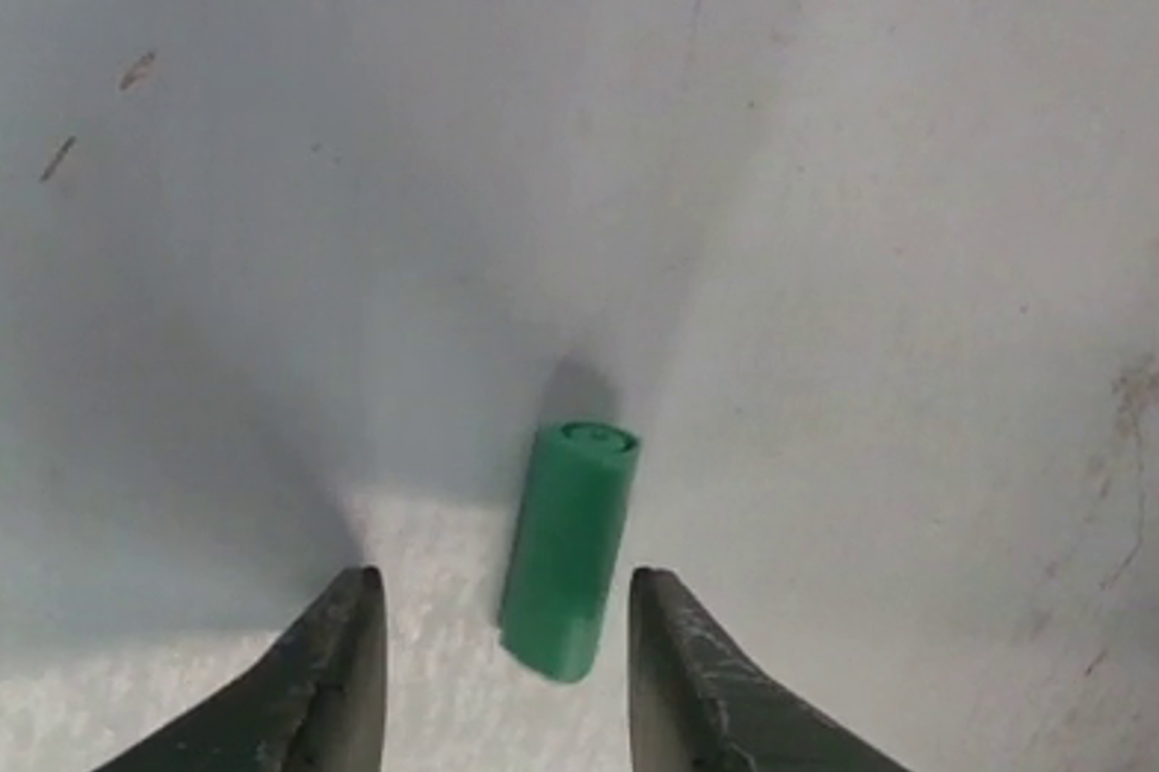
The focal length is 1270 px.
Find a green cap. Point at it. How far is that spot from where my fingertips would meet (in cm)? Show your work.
Where the fingertips would meet: pixel (505, 598), depth ≈ 14.9 cm
Green cap: pixel (583, 465), depth ≈ 14.9 cm
Forward = object depth - fingertip depth = 14.9 - 14.9 = 0.0 cm
Right of the fingertips ≈ 0.9 cm
Down from the fingertips ≈ -1.5 cm
Straight-line distance = sqrt(forward^2 + right^2 + down^2) = sqrt(0.0^2 + 0.9^2 + (-1.5)^2) = 1.7 cm
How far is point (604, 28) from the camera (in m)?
0.134
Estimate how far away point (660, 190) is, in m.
0.145
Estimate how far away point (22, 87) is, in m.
0.114
